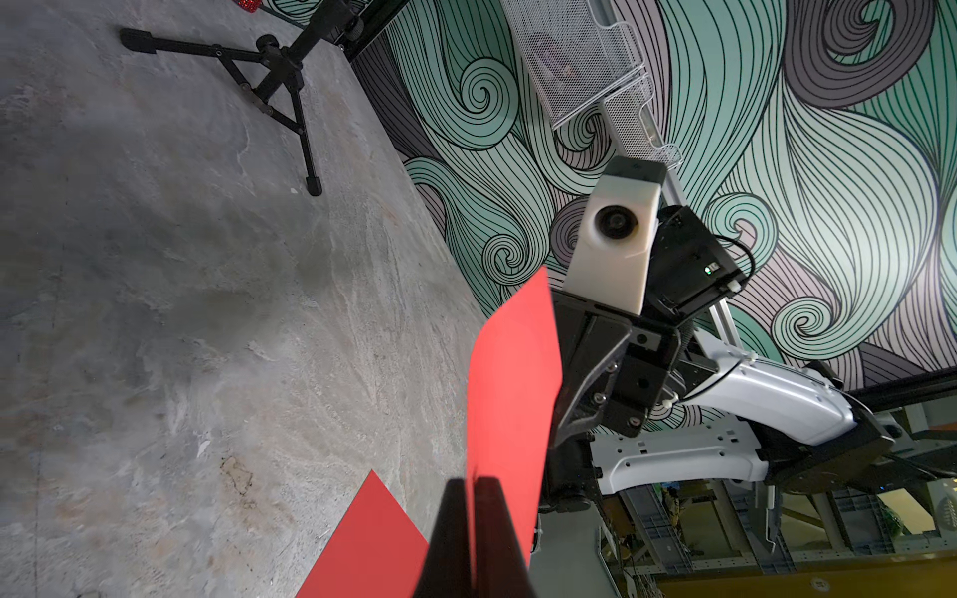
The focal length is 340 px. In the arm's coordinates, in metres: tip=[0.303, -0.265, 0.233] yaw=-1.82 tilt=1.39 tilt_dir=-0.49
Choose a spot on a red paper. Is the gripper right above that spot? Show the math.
Red paper: at (370, 561)
Going straight down, the gripper lands at: (152, 583)
Error right in the image ≈ 0.158 m
Error up in the image ≈ 0.033 m
Image right, in the arm's axes = (cos(yaw), sin(yaw)) = (cos(-1.82), sin(-1.82)) = (-0.247, -0.969)
Image up, in the arm's axes = (-sin(yaw), cos(yaw)) = (0.969, -0.247)
Move = error right * image right + error up * image up = 0.158 * (-0.247, -0.969) + 0.033 * (0.969, -0.247) = (-0.007, -0.161) m
Goal = tip + move = (0.303, -0.265) + (-0.007, -0.161) = (0.296, -0.426) m
Length of the move = sqrt((-0.007)^2 + (-0.161)^2) = 0.161 m
Lined up (within 0.02 m)? 0.161 >= 0.02, so no
